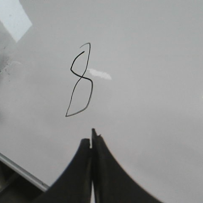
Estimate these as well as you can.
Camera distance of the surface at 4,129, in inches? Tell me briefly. The depth of the surface at 4,129 is 22.3 inches.
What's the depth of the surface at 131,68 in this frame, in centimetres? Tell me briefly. The surface at 131,68 has a depth from the camera of 40.7 centimetres.
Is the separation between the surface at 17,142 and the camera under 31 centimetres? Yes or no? no
